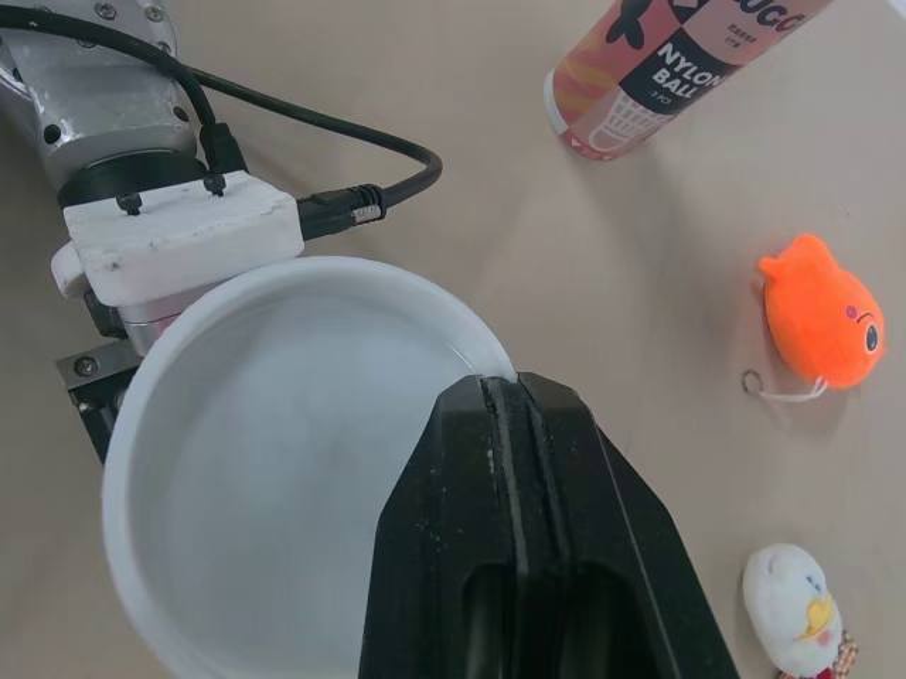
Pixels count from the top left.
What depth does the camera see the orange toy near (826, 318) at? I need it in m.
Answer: The depth is 0.339 m.
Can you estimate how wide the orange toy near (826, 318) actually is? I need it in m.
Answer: My estimate is 0.067 m.
